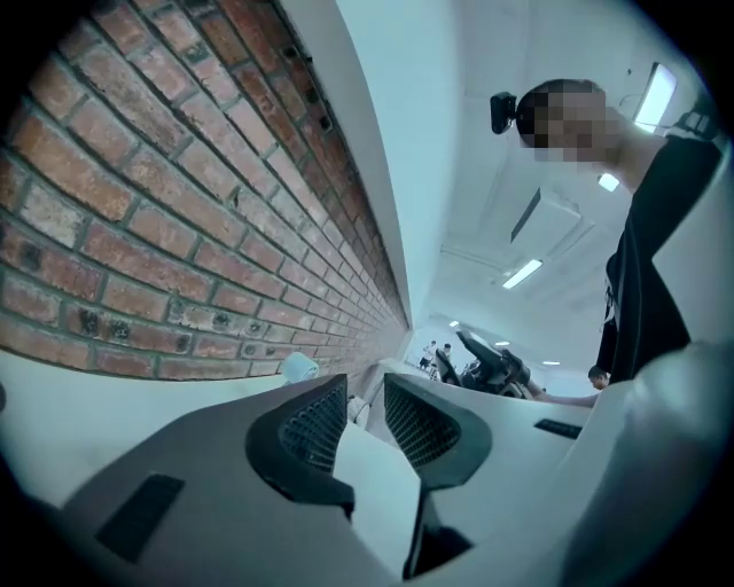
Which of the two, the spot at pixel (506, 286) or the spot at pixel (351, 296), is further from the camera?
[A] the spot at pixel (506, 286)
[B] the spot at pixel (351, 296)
A
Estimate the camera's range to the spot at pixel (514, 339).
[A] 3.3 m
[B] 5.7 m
A
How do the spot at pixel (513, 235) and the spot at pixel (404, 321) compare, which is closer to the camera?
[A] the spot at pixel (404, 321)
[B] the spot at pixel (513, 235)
B
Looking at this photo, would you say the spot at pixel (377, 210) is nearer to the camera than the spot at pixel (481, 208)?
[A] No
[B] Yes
B
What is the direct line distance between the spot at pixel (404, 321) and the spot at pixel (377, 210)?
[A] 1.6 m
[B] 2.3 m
B
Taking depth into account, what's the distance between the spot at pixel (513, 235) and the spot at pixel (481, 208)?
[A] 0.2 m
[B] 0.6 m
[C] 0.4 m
B
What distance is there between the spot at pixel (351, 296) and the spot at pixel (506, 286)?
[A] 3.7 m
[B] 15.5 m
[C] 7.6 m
A
